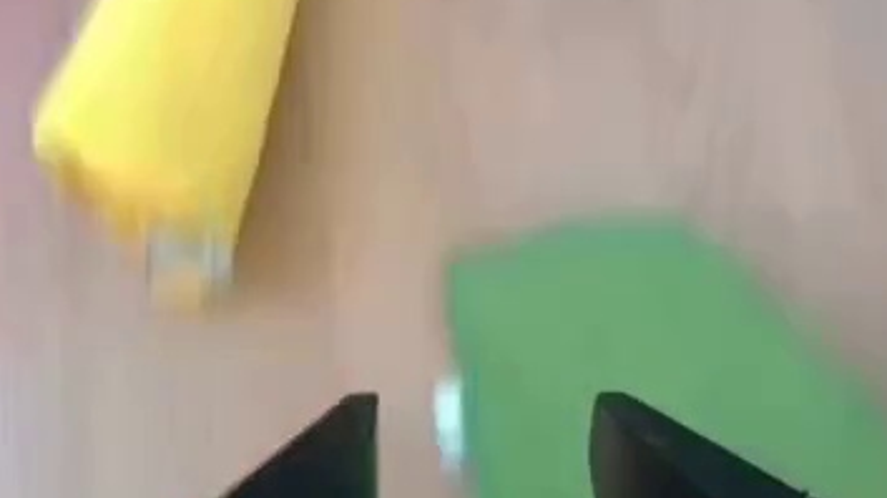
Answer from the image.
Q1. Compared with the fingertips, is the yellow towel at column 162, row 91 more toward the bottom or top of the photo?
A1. The yellow towel at column 162, row 91 is closer to the top edge than the fingertips.

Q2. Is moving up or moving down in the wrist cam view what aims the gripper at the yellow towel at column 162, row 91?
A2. Nudge it up.

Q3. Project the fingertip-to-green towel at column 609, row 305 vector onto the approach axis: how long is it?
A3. Looks like 9.5 centimetres.

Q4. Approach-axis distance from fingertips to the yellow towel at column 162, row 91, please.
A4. Approx. 12.0 centimetres.

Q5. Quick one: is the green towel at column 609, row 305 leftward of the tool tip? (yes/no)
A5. No

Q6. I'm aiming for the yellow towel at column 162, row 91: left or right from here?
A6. Left.

